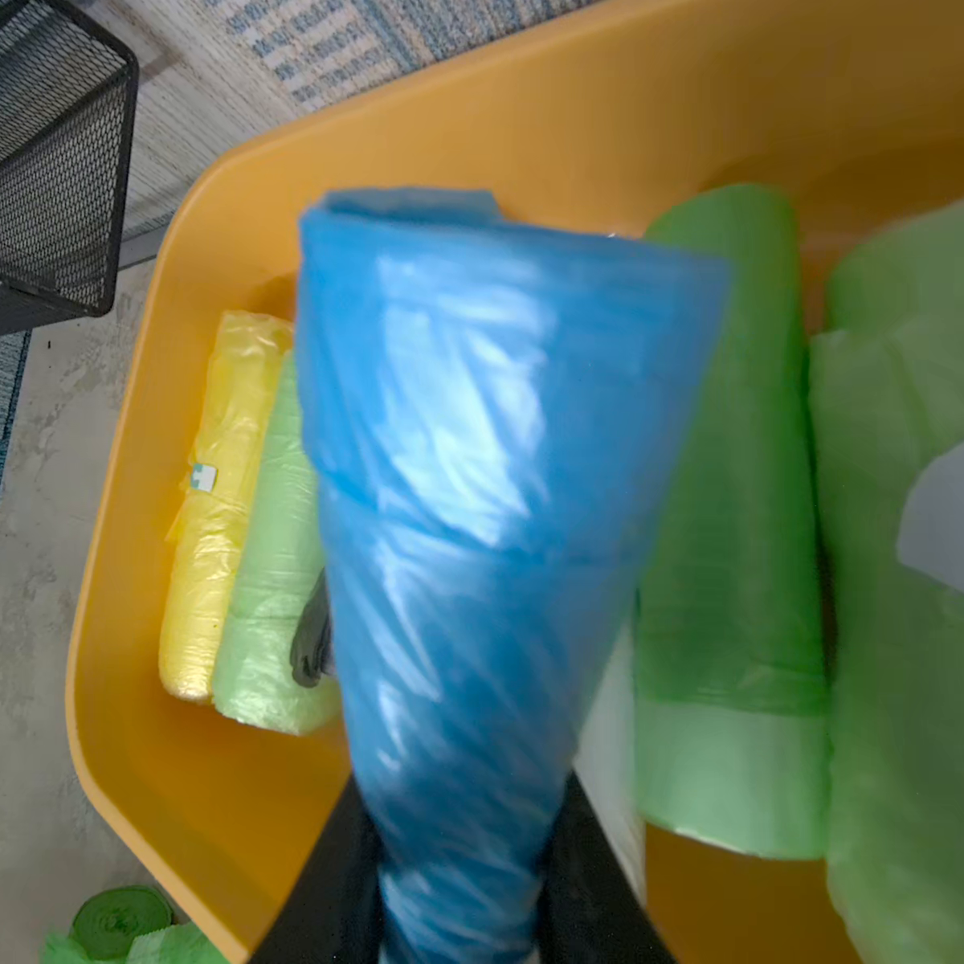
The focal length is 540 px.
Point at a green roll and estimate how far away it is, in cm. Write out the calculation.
Pixel: (731, 647)
Opposite edges: (731, 187), (731, 848)
Size in the image = 848 − 187 = 661 px
Real size ≈ 14.7 cm
Distance from the camera = focal length × real size ÷ size in the image = 540 × 14.7 ÷ 661 = 12.0 cm
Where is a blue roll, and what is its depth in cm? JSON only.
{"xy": [505, 353], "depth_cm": 5.2}
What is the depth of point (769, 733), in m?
0.116
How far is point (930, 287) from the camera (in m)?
0.108
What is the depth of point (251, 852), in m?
0.185
